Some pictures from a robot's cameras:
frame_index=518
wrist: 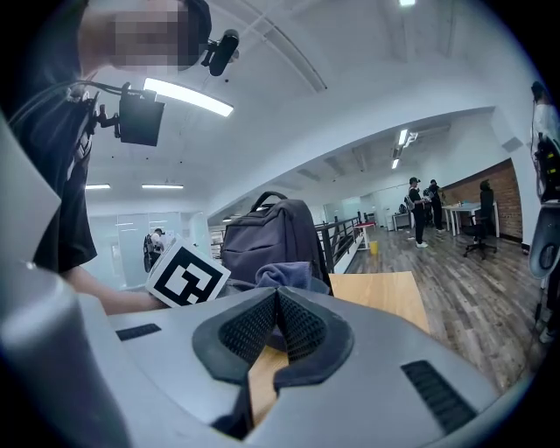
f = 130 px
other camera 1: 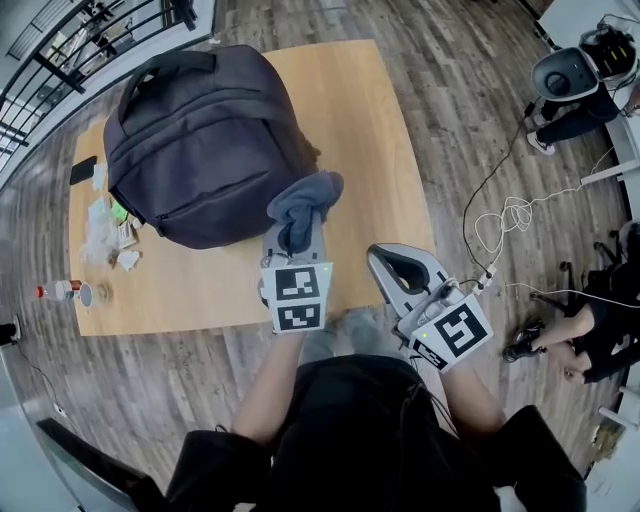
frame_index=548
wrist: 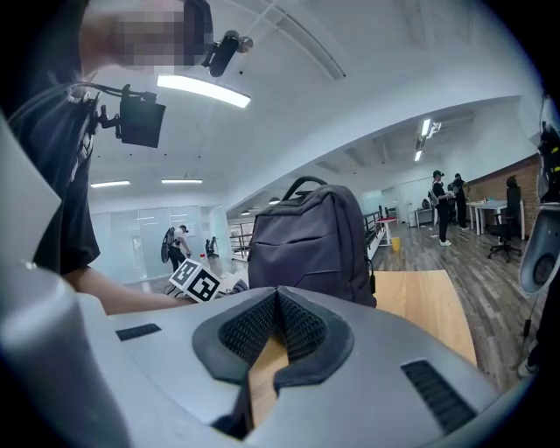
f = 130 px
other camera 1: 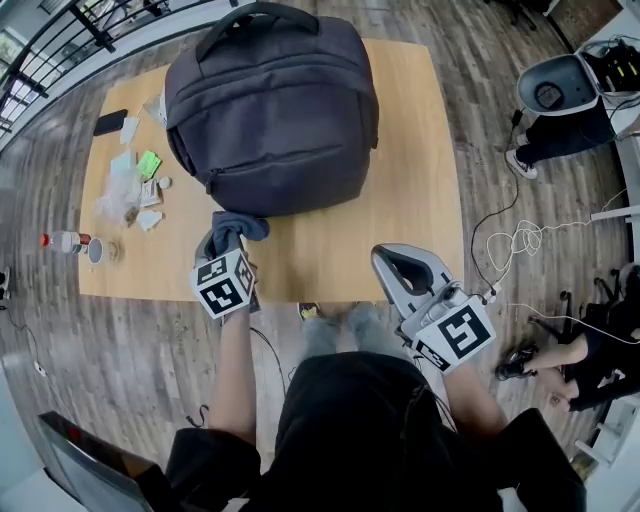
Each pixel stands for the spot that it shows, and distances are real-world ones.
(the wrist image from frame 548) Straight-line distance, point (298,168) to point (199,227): 4.11 m.
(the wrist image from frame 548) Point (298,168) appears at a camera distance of 2.55 m.
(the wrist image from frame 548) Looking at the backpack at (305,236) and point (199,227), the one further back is point (199,227).
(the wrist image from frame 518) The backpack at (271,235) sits 0.32 m from the camera.
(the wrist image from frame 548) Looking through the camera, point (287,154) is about 2.67 m away.
